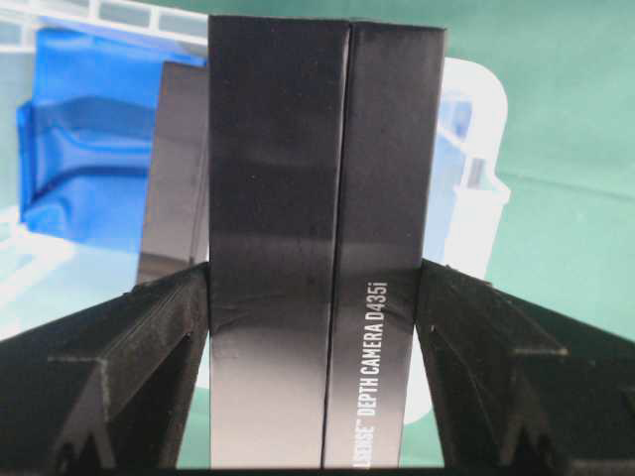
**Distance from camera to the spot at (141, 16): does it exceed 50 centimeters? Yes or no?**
No.

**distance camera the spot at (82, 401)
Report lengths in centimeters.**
Roughly 8.2 centimeters.

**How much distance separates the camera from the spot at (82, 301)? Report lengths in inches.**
Roughly 18.3 inches.

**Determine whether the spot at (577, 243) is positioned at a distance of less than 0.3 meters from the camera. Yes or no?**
No.

